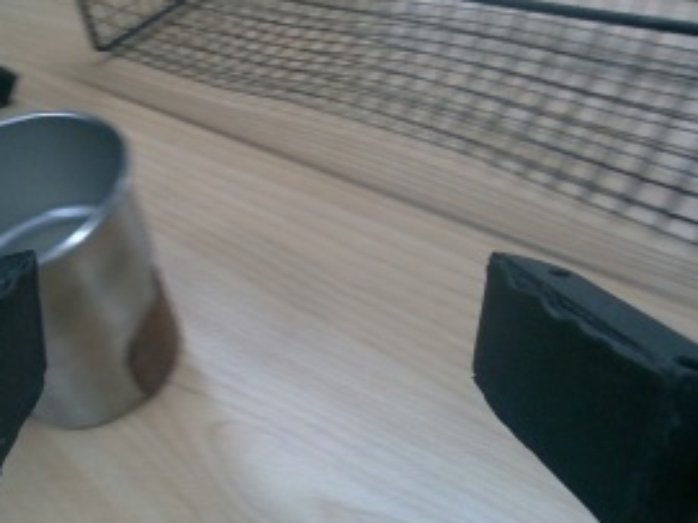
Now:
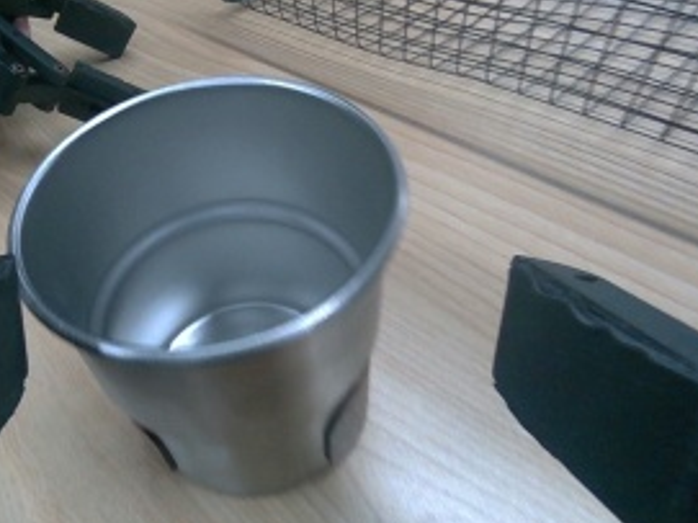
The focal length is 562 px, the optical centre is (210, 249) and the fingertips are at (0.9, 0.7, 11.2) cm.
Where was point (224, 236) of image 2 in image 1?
[58, 232]
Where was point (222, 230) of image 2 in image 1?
[57, 229]
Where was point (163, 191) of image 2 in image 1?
[4, 202]
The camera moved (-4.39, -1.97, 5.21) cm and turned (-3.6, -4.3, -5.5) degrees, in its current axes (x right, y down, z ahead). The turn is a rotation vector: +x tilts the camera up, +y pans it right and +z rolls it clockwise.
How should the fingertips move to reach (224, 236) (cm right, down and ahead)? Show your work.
In image 1: (58, 232)
Lens distortion: small
Without the rotation = (58, 232) rotated by (3.6, 4.3, 5.5) degrees = (106, 185)
Shift in x = 106 − 224 = -118 px
Pixels from centre = 106 − 210 = -104 px
Depth = (focal length × move right − pixels from centre × move ahead) ÷ shift = (562 × (-4.39) − (-104) × 5.21) ÷ (-118) = (-2467.18 − (-541.84)) ÷ (-118) = -1925.34 ÷ (-118) = 16.3 cm
Right of the camera = (x − centre x) × depth ÷ focal length = (224 − 210) × 16.3 ÷ 562 = 0.4 cm
Down from the camera = (y − centre y) × depth ÷ focal length = (236 − 249) × 16.3 ÷ 562 = -0.4 cm
From the fingertips = (right, down, depth) − fingertips = (0.4, -0.4, 16.3) − (0.9, 0.7, 11.2) = (-0.5, -1.1, 5.1) cm
Between the fingers? no
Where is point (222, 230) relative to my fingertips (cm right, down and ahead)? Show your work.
In image 1: (57, 229)
Lens distortion: small
Without the rotation = (57, 229) rotated by (3.6, 4.3, 5.5) degrees = (105, 182)
Shift in x = 105 − 222 = -117 px
Pixels from centre = 105 − 210 = -105 px
Depth = (focal length × move right − pixels from centre × move ahead) ÷ shift = (562 × (-4.39) − (-105) × 5.21) ÷ (-117) = (-2467.18 − (-547.05)) ÷ (-117) = -1920.13 ÷ (-117) = 16.4 cm
Right of the camera = (x − centre x) × depth ÷ focal length = (222 − 210) × 16.4 ÷ 562 = 0.4 cm
Down from the camera = (y − centre y) × depth ÷ focal length = (230 − 249) × 16.4 ÷ 562 = -0.6 cm
From the fingertips = (right, down, depth) − fingertips = (0.4, -0.6, 16.4) − (0.9, 0.7, 11.2) = (-0.5, -1.3, 5.2) cm
Between the fingers? no
